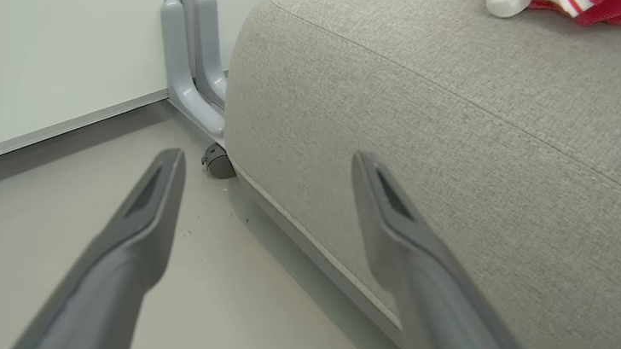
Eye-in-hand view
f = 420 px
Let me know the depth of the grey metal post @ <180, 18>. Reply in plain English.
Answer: It's roughly 63.5cm from the lens.
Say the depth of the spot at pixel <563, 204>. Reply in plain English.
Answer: Looks like 27.3cm.
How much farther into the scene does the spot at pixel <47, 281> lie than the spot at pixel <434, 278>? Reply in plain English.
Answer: Around 42.0cm deeper.
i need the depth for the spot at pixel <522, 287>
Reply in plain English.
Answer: Somewhere near 29.5cm.
